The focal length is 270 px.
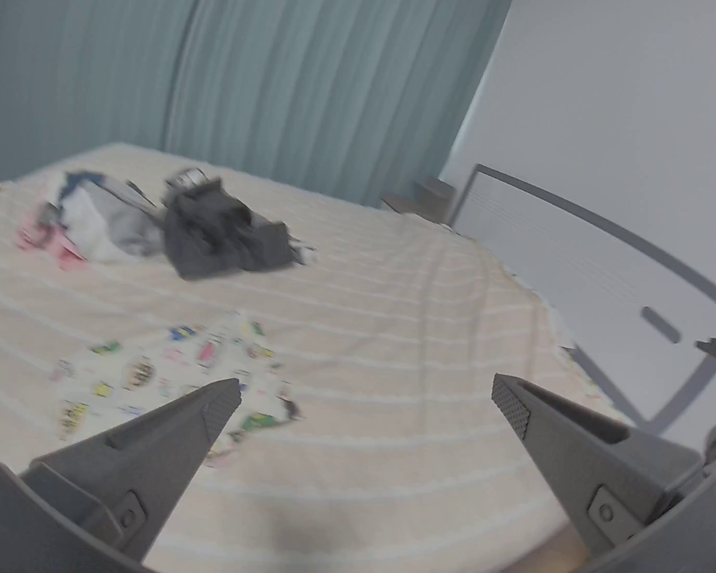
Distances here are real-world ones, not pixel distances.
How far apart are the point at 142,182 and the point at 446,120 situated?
1.77 metres

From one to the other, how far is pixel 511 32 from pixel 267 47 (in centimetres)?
155.7

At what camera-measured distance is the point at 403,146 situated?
1635 mm

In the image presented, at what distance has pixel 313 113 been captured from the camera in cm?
131.7

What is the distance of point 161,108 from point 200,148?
0.32 metres

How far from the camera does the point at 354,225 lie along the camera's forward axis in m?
1.11

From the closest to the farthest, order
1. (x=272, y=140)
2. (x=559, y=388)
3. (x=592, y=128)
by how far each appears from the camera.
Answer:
(x=559, y=388) → (x=592, y=128) → (x=272, y=140)

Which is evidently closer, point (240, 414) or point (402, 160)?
point (240, 414)

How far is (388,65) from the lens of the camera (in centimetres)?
123.9

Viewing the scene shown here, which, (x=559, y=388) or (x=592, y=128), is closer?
(x=559, y=388)

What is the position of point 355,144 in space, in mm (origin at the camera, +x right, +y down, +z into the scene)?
(-17, -864, 1505)

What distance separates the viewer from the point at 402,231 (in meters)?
1.19

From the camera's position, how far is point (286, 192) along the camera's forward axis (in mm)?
1195

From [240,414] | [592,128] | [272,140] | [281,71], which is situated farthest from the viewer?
[272,140]

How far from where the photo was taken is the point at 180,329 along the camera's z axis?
38.1 cm

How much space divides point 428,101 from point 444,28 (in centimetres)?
50.2

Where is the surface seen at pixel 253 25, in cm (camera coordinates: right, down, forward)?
(-55.5, -130.1, 92.8)

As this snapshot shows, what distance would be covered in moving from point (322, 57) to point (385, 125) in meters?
0.55

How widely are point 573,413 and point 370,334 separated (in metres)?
0.53

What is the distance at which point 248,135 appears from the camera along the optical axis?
1.29 metres

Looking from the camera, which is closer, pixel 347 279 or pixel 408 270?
pixel 347 279

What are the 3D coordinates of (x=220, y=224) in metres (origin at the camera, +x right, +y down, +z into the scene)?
(-0.306, -0.131, 0.547)

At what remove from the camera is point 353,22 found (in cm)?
102.8
